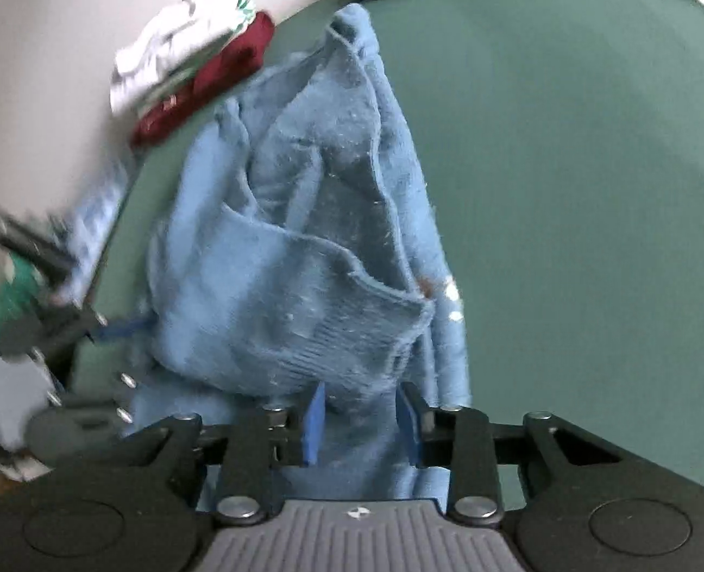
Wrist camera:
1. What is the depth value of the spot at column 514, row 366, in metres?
It's 0.160 metres away.
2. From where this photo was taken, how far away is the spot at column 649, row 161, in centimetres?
16.0 centimetres or so.
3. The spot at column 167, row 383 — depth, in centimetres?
Depth: 26.5 centimetres.
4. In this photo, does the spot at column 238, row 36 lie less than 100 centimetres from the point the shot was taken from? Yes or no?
Yes.
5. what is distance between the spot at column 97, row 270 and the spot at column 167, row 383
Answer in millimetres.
~280 millimetres
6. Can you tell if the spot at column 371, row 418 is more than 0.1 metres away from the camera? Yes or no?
Yes.
